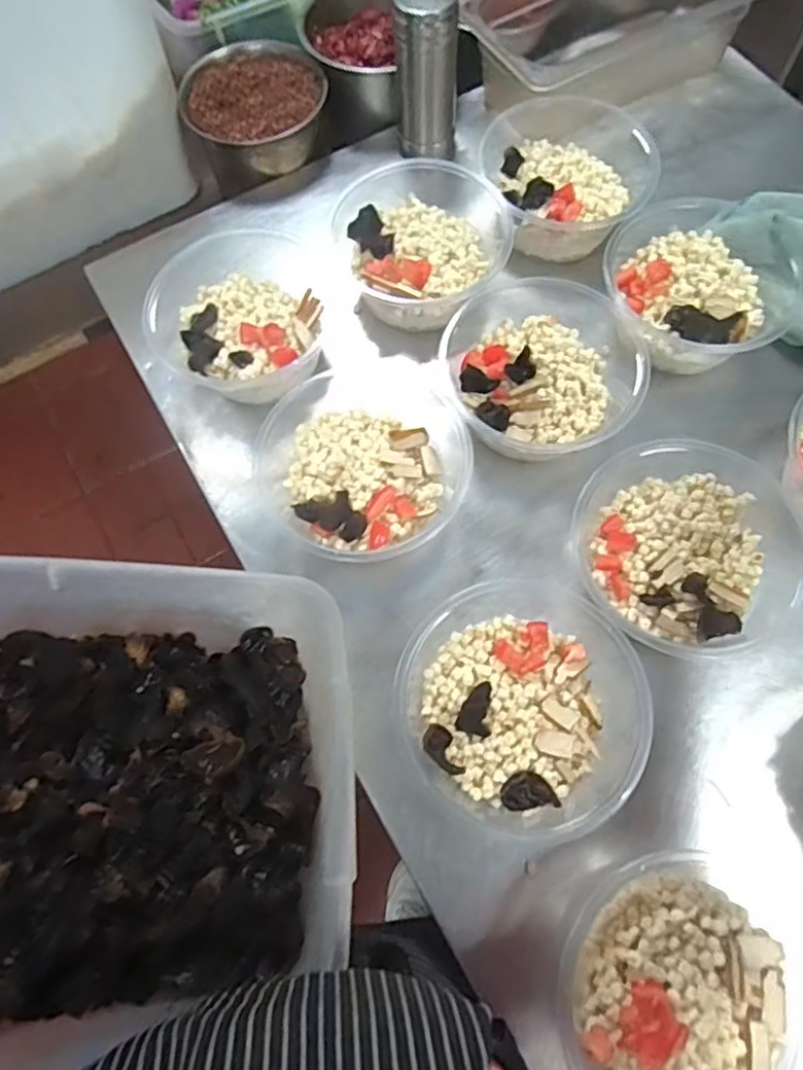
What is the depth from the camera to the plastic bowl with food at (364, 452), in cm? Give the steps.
Edge pixels: (255, 459), (473, 459)
Physical span across the view ≈ 18.2 cm
Apparent span = 473 − 255 = 218 px
Focal length ≈ 630 px
Distance from the camera = focal length × physical span / apparent span = 630 × 18.2 / 218 = 52.6 cm
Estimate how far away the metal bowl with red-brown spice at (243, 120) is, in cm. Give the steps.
Edge pixels: (236, 43), (236, 195)
Physical span across the view ≈ 17.3 cm
Apparent span = 195 − 43 = 152 px
Distance from the camera = focal length × physical span / apparent span = 630 × 17.3 / 152 = 71.7 cm
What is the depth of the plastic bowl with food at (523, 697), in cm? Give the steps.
Edge pixels: (523, 580), (523, 840)
Physical span across the view ≈ 19.0 cm
Apparent span = 840 − 580 = 260 px
Distance from the camera = focal length × physical span / apparent span = 630 × 19.0 / 260 = 46.0 cm
